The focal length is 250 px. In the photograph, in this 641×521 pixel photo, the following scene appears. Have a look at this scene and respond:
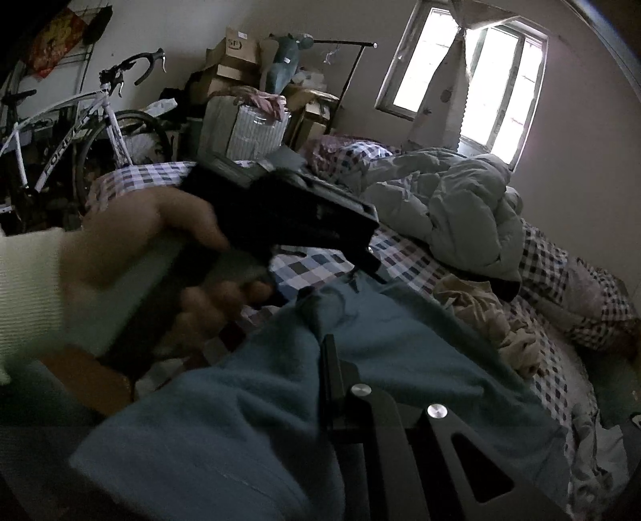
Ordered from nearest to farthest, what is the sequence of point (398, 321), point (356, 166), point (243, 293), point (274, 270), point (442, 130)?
point (243, 293) → point (398, 321) → point (274, 270) → point (356, 166) → point (442, 130)

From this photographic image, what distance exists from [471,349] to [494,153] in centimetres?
142.0

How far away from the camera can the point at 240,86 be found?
1.00 m

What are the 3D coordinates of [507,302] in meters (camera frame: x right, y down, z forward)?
(0.559, 0.074, 0.559)

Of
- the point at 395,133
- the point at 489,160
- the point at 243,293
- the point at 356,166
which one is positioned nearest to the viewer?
the point at 243,293

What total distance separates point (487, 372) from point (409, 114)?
5.172 ft

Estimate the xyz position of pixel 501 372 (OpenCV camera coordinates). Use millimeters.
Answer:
(246, 127, 240)

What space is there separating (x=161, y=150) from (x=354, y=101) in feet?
4.24

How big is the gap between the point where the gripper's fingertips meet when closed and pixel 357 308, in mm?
149

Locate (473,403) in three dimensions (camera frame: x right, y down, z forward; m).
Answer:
(0.160, 0.129, 0.188)

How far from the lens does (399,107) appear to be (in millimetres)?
1263

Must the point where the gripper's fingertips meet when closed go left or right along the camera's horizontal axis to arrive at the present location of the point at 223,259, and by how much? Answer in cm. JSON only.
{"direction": "left", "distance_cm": 5.7}

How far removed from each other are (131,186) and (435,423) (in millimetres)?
602

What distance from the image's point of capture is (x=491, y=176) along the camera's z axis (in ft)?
1.74

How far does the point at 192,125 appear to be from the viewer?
1192 millimetres

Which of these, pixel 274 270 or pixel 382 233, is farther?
pixel 382 233

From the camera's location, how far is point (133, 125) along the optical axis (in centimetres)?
86.1

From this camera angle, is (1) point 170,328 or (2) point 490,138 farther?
(2) point 490,138

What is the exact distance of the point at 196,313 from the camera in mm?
115

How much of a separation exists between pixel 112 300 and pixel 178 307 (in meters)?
0.04

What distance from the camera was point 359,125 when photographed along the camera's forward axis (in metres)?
1.39

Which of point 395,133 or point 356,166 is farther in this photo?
point 395,133

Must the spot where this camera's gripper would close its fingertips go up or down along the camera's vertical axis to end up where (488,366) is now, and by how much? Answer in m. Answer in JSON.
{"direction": "down", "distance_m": 0.084}

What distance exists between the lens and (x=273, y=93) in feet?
3.76

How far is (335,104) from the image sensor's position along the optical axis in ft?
4.30

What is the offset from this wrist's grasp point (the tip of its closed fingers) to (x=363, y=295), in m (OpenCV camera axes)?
(0.057, -0.014, 0.171)

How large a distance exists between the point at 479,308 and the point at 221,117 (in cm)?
135.2
